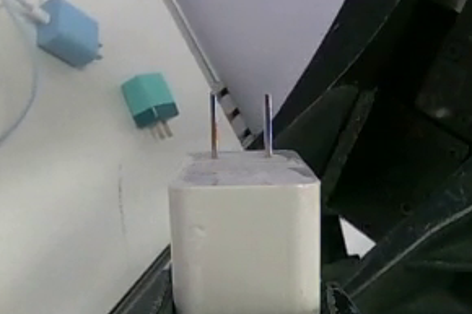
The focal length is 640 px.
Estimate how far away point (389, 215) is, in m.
0.234
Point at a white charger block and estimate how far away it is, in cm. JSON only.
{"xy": [246, 293], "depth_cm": 11.9}
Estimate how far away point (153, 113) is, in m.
0.590
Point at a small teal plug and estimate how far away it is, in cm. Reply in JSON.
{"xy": [150, 100], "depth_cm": 58.7}
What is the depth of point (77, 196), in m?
0.505
